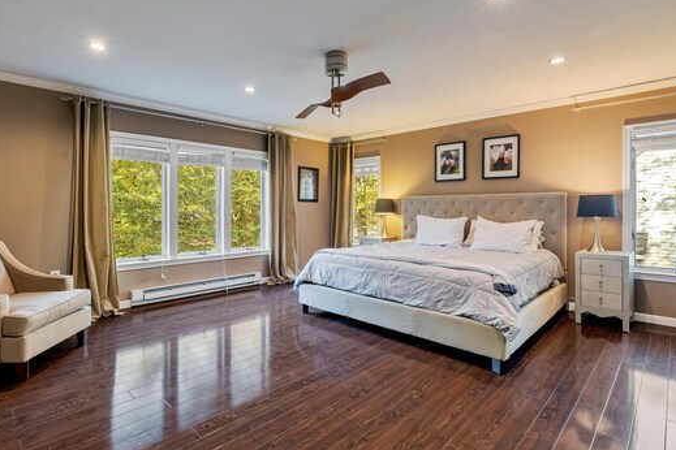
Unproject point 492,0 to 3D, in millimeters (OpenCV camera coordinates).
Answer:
(958, -1411, 2288)

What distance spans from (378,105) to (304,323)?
9.15 feet

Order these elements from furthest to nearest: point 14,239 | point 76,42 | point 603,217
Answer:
1. point 603,217
2. point 14,239
3. point 76,42

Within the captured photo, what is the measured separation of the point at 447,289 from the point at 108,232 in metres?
3.57

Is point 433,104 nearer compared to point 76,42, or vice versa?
point 76,42

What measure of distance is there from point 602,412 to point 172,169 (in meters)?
4.70

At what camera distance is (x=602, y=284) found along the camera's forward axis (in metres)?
3.92

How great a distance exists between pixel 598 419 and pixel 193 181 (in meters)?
4.65

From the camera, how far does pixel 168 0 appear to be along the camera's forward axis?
7.03 ft

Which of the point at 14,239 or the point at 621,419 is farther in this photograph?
the point at 14,239

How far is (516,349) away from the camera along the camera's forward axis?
120 inches

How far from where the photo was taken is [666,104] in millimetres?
3895

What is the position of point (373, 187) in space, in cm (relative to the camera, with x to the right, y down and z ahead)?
(59, -66, 638)

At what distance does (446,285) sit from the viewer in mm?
3105

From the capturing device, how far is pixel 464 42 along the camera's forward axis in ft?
9.32

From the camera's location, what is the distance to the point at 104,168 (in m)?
3.79

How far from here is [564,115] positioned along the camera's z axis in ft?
14.6

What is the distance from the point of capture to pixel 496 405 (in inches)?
94.5

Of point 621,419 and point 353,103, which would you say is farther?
point 353,103

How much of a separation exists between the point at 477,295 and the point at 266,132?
3987 millimetres

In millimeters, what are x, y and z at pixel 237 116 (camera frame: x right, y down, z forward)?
(-1452, -1564, 4995)

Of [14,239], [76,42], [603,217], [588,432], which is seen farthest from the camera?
[603,217]

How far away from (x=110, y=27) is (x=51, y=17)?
1.17 ft
